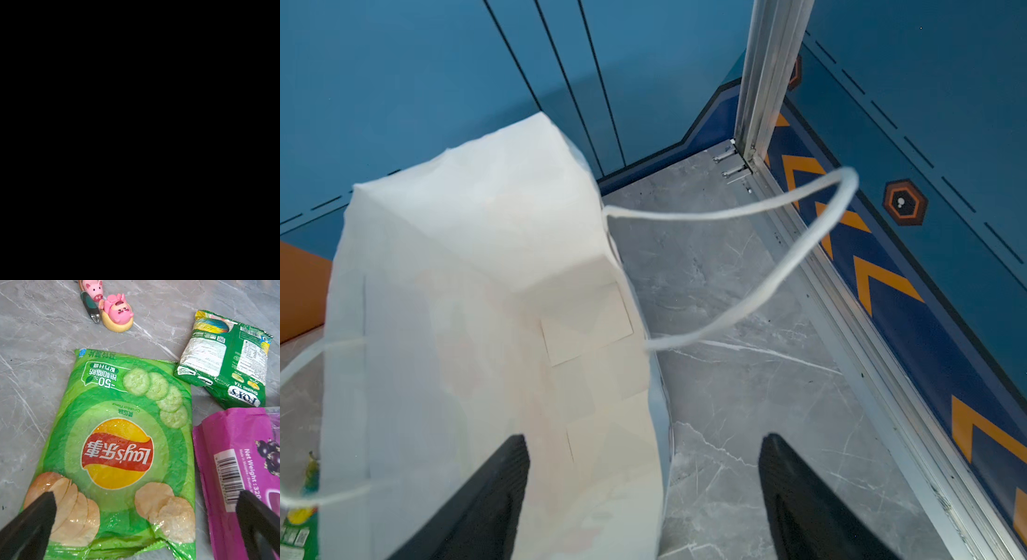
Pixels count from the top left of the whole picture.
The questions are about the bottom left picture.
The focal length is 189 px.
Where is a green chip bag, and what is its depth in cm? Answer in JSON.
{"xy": [117, 403], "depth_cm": 23.9}
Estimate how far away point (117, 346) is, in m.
0.310
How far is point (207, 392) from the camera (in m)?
0.280
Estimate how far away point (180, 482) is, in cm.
20.1
